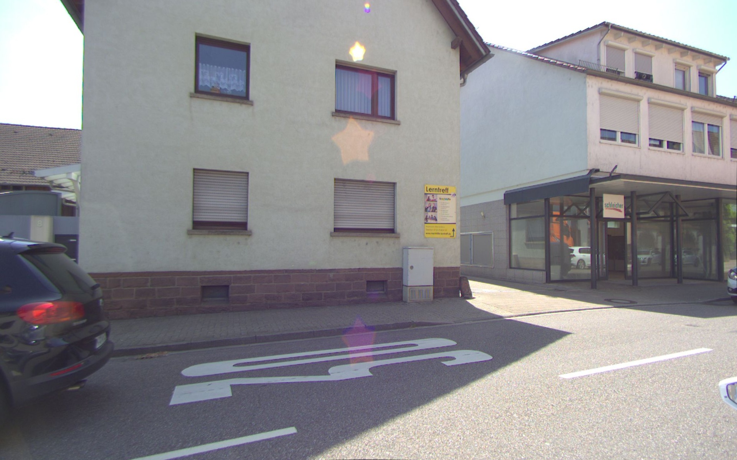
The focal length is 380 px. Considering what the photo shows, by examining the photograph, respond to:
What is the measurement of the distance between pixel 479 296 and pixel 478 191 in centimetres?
848

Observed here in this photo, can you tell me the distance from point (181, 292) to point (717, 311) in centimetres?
1176

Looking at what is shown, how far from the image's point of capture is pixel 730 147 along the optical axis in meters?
15.5

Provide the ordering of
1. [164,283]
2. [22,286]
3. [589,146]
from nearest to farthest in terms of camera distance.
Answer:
[22,286] < [164,283] < [589,146]

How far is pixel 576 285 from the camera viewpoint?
1284cm

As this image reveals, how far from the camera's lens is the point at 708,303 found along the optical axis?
32.1 feet

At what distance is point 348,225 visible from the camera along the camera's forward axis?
9.76 metres

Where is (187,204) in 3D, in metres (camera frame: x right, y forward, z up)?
(-4.07, 8.36, 0.60)

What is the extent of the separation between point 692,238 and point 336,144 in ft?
52.0

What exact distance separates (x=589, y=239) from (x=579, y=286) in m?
1.60

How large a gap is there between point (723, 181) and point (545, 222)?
7.61 m

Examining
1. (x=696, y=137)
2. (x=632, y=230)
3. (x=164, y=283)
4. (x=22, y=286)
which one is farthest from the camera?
(x=696, y=137)

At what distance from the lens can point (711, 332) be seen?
6265mm

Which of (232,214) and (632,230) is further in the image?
(632,230)

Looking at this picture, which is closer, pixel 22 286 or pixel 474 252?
pixel 22 286

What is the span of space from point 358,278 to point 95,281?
669 cm

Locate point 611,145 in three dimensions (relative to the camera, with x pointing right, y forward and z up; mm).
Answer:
(8170, 12846, 2872)

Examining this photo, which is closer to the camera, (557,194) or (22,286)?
(22,286)

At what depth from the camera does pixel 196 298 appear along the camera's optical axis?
8.37 meters

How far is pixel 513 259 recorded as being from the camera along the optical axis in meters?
16.0

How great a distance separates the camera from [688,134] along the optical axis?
14.7m

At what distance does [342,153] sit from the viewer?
9566 mm

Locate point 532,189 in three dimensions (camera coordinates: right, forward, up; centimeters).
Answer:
(614, 1436, 160)
